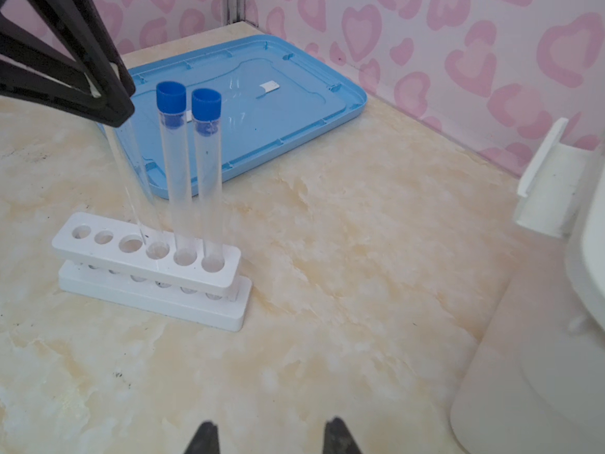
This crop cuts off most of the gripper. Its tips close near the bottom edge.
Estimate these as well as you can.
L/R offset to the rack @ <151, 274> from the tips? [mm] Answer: Something like 83 millimeters to the left.
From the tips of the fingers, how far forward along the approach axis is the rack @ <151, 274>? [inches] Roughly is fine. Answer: Roughly 6 inches.
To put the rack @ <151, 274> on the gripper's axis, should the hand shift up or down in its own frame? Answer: Move the gripper down.
